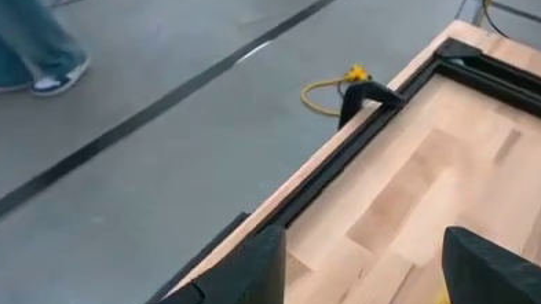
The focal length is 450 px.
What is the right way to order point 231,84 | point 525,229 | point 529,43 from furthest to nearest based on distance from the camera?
point 529,43 > point 231,84 > point 525,229

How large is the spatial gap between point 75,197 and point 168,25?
45.04 inches

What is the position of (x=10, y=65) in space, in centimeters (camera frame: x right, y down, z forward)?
(-103.1, -34.5, 192.8)

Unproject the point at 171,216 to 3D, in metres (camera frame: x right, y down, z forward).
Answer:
(-0.326, 0.219, 1.541)

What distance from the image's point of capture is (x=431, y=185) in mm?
510

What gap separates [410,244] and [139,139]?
151.2 centimetres

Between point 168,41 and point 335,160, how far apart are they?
1.945 meters

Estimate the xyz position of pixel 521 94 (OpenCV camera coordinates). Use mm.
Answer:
(364, -85, 610)

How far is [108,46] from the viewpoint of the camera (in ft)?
7.457

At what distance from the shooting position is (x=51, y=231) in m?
1.514

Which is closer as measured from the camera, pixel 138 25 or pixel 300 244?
pixel 300 244

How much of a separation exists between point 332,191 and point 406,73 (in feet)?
0.804

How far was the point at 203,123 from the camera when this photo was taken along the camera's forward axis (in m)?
1.877

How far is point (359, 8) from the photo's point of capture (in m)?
2.534

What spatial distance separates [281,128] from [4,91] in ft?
3.910

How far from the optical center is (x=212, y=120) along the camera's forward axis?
1883 mm

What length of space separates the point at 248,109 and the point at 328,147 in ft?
4.615

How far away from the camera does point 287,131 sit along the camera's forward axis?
182.4 cm

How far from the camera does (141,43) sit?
229.3 centimetres

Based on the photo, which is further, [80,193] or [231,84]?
[231,84]

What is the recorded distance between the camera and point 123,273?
139.3cm

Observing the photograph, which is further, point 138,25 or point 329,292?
point 138,25

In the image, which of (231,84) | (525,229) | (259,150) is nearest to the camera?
(525,229)
